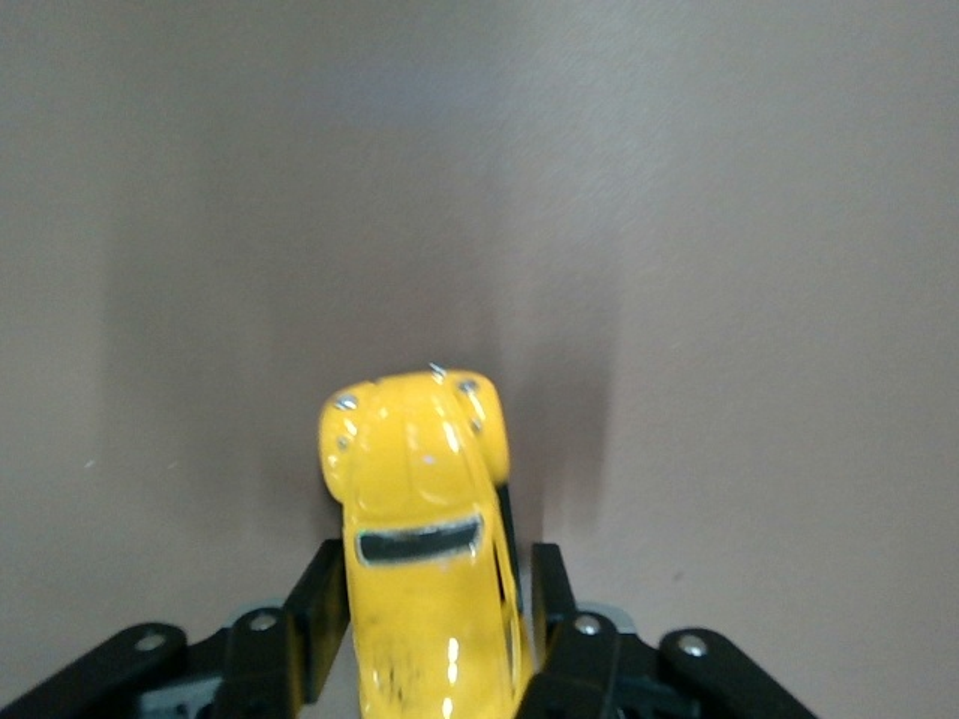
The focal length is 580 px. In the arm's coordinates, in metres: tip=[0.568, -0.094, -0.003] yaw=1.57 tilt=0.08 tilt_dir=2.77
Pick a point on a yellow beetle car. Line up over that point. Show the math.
Yellow beetle car: at (420, 525)
Spot straight below the gripper: (445, 572)
Error right in the picture ≈ -0.004 m
Error up in the picture ≈ 0.024 m
Picture right, in the arm's axes = (cos(yaw), sin(yaw)) = (cos(1.57), sin(1.57)) = (0.001, 1.000)
Picture up, in the arm's axes = (-sin(yaw), cos(yaw)) = (-1.000, 0.001)
Move = error right × picture right + error up × picture up = -0.004 × (0.001, 1.000) + 0.024 × (-1.000, 0.001) = (-0.024, -0.004) m
New position = tip + move = (0.568, -0.094) + (-0.024, -0.004) = (0.544, -0.098) m
Length of the move = √((-0.024)² + (-0.004)²) = 0.024 m
Already lined up (within 0.02 m)? 0.024 ≥ 0.02, so no
